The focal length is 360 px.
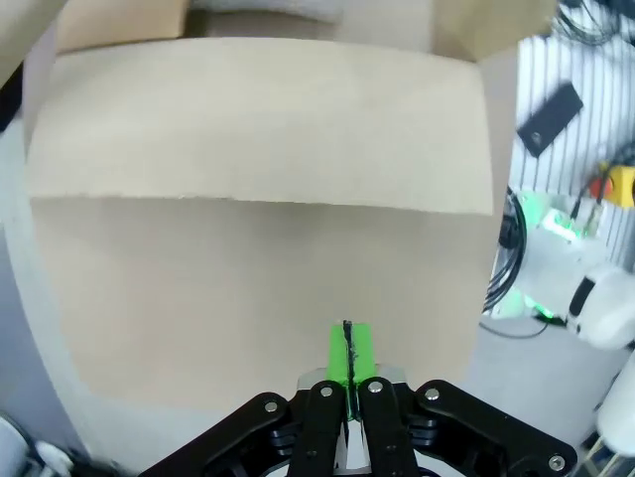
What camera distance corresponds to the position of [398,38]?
32.5 centimetres

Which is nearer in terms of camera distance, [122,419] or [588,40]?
[588,40]

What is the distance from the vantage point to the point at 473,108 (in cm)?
23.4

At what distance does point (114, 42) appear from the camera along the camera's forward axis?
223 millimetres

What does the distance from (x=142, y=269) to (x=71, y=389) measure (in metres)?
1.861

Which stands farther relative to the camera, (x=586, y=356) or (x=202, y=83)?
(x=586, y=356)

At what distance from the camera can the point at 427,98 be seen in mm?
232

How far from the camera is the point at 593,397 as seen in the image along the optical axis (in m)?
1.696

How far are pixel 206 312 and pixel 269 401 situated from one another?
34.3 centimetres

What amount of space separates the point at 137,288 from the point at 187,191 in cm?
25.6

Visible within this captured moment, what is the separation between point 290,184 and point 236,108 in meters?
0.064

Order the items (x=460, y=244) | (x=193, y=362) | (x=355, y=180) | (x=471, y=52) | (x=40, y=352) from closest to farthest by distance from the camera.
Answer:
(x=355, y=180), (x=471, y=52), (x=460, y=244), (x=193, y=362), (x=40, y=352)

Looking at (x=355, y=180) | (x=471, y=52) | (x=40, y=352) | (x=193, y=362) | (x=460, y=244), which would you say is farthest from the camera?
(x=40, y=352)

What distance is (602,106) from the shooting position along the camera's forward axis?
48.3 centimetres

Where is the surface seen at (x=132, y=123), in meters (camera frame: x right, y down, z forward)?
(-0.126, -0.082, 0.218)

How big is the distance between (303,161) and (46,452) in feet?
9.762

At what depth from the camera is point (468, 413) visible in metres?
0.089

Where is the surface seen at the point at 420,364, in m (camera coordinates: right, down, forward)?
(0.145, 0.168, 0.461)

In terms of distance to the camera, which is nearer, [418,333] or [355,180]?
[355,180]

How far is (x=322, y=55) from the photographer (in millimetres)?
231

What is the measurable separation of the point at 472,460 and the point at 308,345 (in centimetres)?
36.9

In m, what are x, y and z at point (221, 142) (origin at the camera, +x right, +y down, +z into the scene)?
(-0.060, -0.064, 0.220)

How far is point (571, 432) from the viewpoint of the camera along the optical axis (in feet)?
5.947
